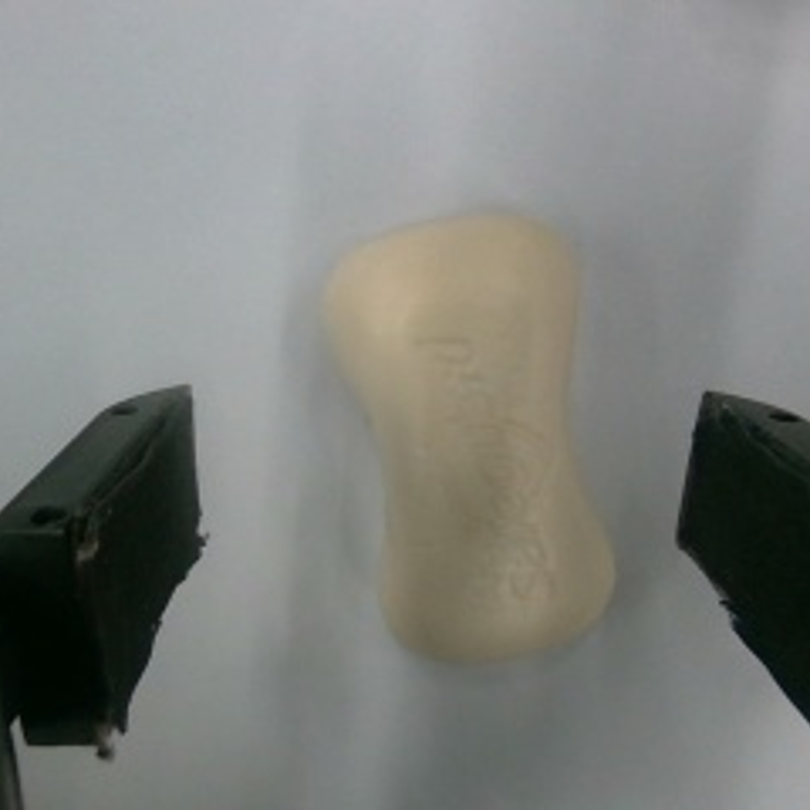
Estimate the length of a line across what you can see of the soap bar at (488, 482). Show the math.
Actual span ≈ 8.8 cm
Edge pixels: (437, 220), (521, 651)
Apparent span = √((521 − 437)² + (651 − 220)²) = 439 px
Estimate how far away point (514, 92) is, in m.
0.156
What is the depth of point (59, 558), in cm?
6.7
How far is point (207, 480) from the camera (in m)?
0.170
